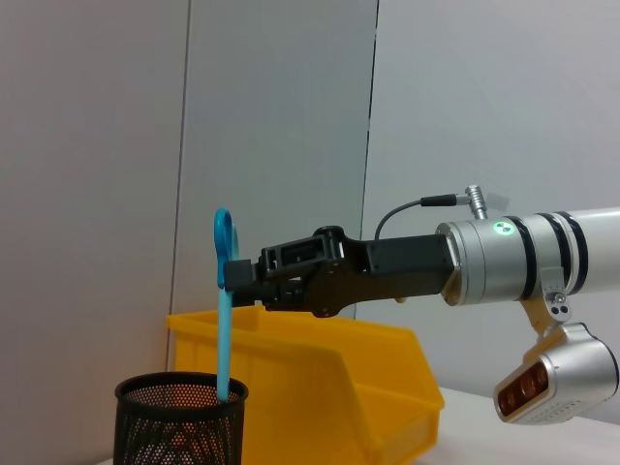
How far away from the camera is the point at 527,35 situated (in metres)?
0.808

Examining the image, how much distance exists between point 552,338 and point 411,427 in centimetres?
17.2

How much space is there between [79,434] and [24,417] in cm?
5.7

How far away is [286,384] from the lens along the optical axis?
0.469 m

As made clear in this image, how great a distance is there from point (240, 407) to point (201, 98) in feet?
1.099

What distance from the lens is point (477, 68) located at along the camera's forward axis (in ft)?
2.750

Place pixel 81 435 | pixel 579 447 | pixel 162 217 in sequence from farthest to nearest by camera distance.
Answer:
1. pixel 579 447
2. pixel 162 217
3. pixel 81 435

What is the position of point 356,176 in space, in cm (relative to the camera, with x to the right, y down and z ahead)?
(8.1, -8.8, 89.1)

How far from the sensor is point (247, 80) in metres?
0.647

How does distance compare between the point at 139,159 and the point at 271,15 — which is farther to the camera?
the point at 271,15

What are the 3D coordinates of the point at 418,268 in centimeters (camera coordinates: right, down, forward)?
(6.9, 2.0, 35.4)

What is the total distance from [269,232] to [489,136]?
1.159ft

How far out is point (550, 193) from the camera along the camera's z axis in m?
0.791

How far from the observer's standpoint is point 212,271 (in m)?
0.617

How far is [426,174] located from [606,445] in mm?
417

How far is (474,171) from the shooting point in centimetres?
83.8

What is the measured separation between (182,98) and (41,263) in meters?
0.207

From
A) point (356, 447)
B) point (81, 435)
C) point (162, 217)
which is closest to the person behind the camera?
point (356, 447)

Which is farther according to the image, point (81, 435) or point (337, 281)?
point (81, 435)

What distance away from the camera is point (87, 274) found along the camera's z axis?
0.486m

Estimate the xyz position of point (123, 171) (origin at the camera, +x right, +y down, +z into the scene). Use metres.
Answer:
(-0.155, -0.054, 0.510)

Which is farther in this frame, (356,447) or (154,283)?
(154,283)

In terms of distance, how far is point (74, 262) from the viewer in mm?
474
